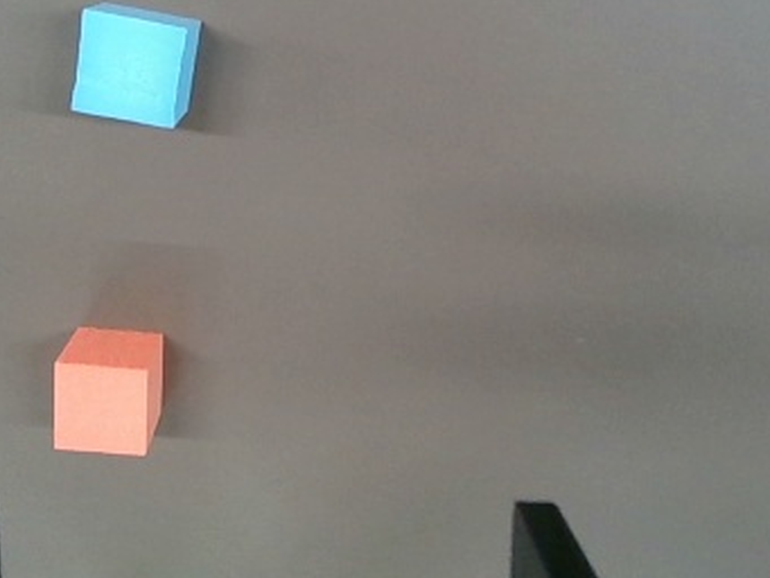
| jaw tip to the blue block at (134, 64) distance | 38 centimetres |
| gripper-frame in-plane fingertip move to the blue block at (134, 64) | left 9 centimetres, then up 10 centimetres |
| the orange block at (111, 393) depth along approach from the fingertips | 39 centimetres |
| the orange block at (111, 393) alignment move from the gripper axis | left 12 centimetres, then down 11 centimetres |
